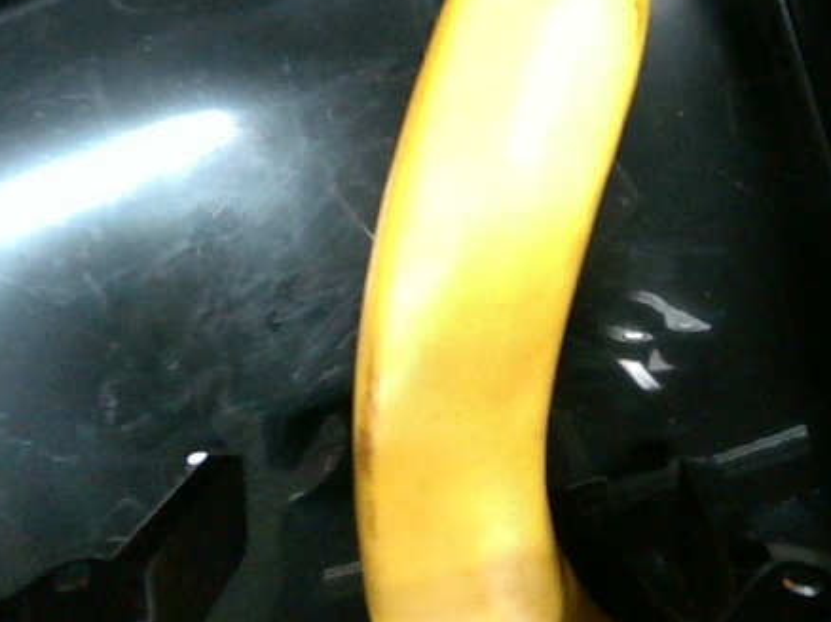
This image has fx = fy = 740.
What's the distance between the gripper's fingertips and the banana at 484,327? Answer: Estimated at 2.5 inches.
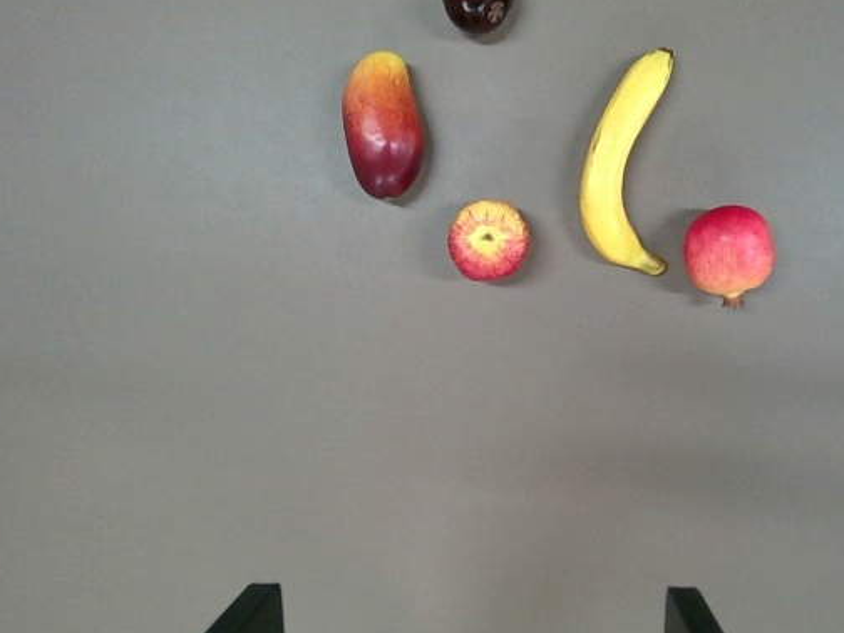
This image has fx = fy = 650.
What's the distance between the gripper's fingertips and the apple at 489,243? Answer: Estimated at 16.6 inches.
